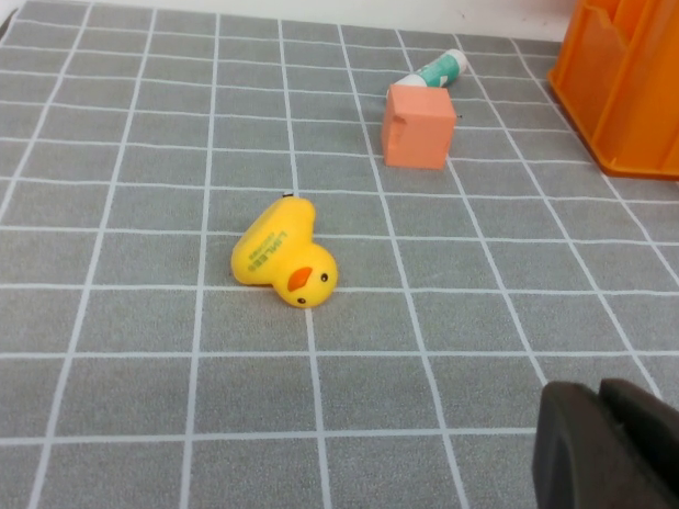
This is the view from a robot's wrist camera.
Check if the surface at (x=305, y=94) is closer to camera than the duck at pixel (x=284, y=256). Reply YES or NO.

NO.

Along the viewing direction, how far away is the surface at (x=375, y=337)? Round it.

30 centimetres.

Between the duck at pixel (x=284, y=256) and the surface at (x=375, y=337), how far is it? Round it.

6 centimetres.

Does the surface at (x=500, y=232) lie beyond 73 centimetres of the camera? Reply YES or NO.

NO.

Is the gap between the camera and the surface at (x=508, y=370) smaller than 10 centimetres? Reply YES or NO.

NO.

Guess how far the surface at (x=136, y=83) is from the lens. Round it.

46 centimetres.

